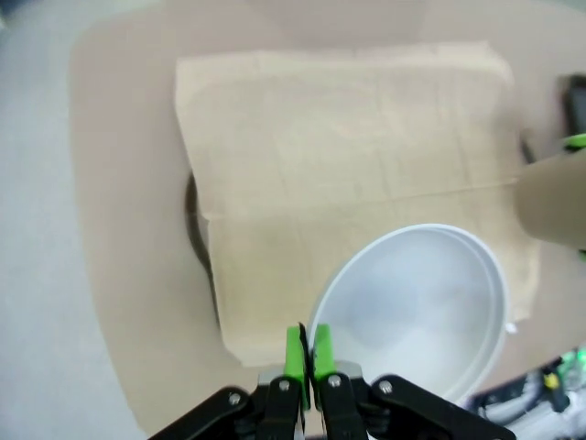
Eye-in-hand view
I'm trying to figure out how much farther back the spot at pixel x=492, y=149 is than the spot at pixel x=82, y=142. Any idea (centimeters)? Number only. 5.7
